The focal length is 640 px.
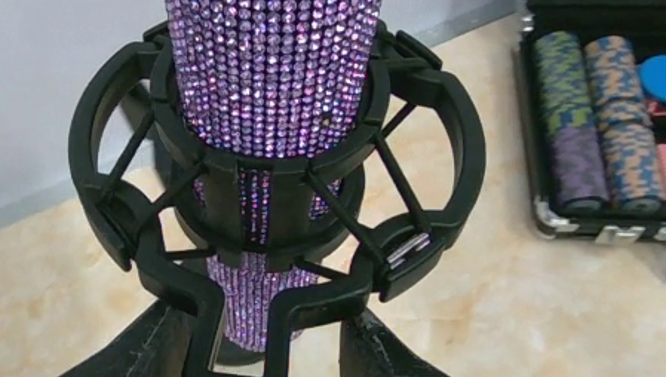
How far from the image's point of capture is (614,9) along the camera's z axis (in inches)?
24.64

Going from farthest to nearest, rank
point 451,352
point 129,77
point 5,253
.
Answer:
point 5,253 > point 451,352 > point 129,77

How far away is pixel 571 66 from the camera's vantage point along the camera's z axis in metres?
0.59

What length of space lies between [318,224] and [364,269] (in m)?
0.02

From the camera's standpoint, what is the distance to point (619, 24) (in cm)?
62.6

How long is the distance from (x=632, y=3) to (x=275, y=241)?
22.94 inches

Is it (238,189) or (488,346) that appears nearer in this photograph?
(238,189)

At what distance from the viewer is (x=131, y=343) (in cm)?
10.8

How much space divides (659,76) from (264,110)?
573 millimetres

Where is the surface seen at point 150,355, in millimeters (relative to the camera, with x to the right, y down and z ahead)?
(-30, 28, 102)

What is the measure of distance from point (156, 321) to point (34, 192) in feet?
1.67

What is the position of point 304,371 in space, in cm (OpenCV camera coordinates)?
(-2.3, 14.0, 48.1)

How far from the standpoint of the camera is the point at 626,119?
554 millimetres

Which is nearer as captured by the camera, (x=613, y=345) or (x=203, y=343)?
(x=203, y=343)

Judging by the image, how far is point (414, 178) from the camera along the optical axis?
1.889ft

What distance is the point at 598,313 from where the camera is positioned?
0.51m

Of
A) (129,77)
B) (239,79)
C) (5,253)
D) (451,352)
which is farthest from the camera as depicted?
(5,253)

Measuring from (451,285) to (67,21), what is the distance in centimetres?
36.0

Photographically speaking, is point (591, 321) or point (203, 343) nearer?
point (203, 343)

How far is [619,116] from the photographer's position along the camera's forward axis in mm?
557

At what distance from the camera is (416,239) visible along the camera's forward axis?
0.14 m

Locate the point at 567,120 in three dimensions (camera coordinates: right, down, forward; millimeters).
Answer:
(189, -54, 553)
